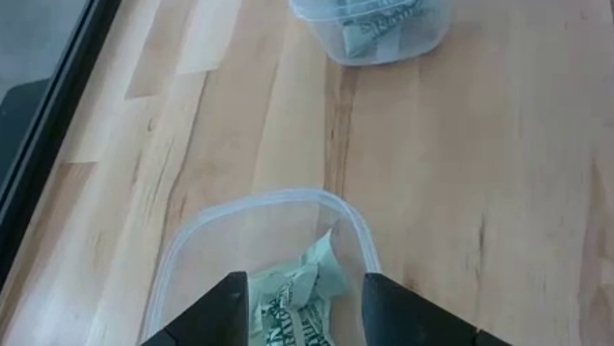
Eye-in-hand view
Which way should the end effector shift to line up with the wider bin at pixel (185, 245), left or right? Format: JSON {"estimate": "left"}
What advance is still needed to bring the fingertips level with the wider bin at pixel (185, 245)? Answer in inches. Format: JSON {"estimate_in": 5.4}
